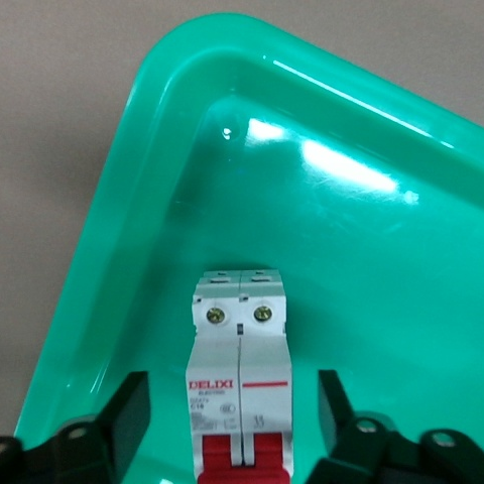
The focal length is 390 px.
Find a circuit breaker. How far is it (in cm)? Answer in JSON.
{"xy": [240, 373], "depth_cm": 12.9}
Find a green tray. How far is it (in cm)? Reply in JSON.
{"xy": [134, 141], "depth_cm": 14.5}
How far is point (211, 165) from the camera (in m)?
0.174
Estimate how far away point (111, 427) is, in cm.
11.7
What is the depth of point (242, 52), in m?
0.138
